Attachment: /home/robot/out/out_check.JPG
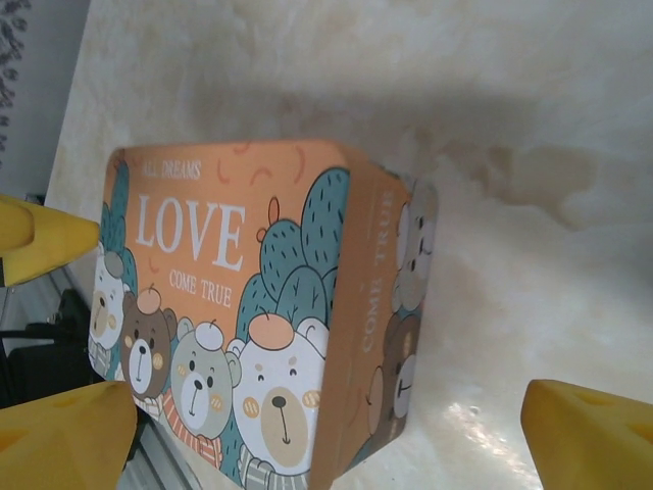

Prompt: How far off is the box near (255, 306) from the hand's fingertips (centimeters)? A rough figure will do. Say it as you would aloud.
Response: six centimetres

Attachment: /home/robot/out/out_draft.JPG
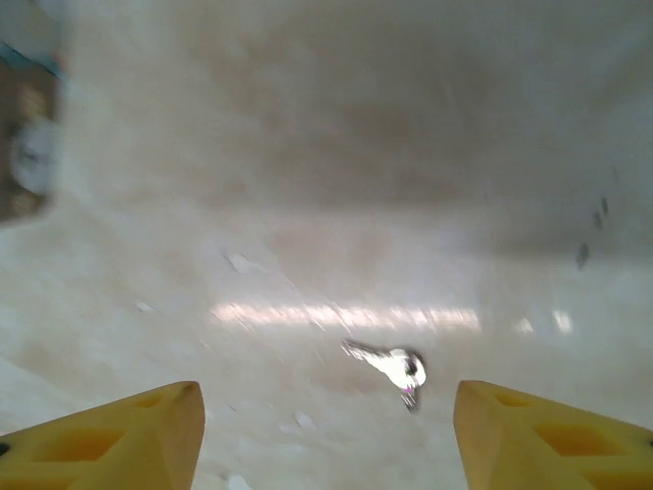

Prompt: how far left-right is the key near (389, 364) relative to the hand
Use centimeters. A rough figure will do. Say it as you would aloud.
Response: right two centimetres

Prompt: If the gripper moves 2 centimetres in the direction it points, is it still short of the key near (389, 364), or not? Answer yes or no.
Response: yes

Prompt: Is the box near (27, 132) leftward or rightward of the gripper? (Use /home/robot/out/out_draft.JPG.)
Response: left

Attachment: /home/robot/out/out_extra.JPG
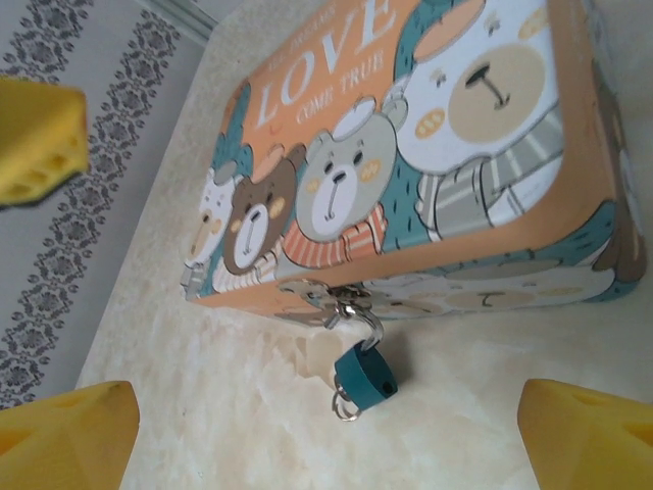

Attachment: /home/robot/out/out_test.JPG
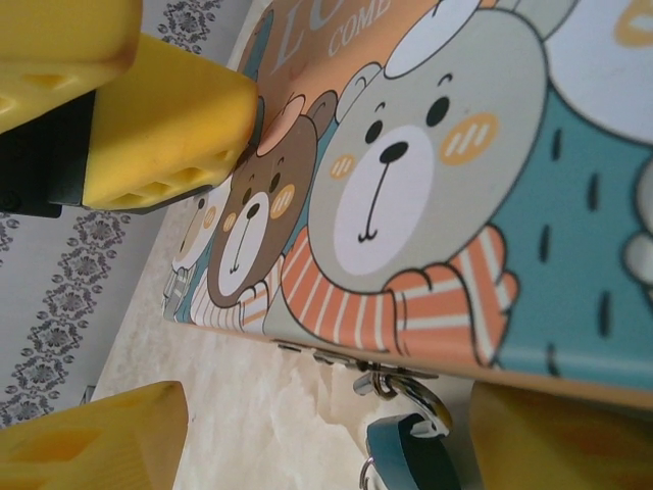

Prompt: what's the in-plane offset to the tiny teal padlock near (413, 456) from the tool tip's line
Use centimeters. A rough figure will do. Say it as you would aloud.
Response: right two centimetres, down two centimetres

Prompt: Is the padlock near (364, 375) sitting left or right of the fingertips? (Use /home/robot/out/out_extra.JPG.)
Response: right

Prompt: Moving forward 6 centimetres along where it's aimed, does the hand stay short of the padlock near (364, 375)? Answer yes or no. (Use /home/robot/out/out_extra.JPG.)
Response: no

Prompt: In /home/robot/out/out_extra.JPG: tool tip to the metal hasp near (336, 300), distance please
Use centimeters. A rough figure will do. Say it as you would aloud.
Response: six centimetres

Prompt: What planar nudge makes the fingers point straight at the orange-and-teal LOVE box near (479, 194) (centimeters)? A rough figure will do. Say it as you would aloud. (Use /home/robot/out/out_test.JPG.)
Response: right two centimetres, up six centimetres

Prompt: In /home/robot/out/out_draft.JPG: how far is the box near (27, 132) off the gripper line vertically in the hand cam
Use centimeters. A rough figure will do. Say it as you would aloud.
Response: up five centimetres

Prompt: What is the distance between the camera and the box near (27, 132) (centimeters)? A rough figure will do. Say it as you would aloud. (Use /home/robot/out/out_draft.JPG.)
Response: fourteen centimetres

